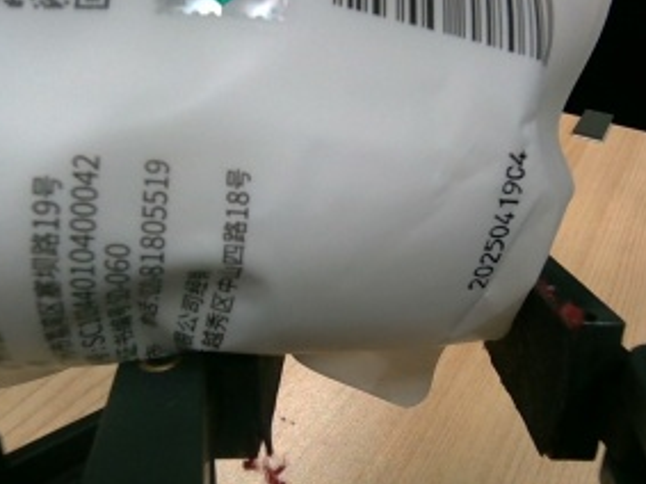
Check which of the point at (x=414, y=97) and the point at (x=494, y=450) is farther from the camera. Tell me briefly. The farther one is the point at (x=494, y=450).
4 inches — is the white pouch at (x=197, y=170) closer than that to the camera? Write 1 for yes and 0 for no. 1
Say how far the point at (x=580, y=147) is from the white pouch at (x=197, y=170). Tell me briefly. Around 13.1 inches, point to point.
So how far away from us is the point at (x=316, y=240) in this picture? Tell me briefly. Approximately 2.4 inches.
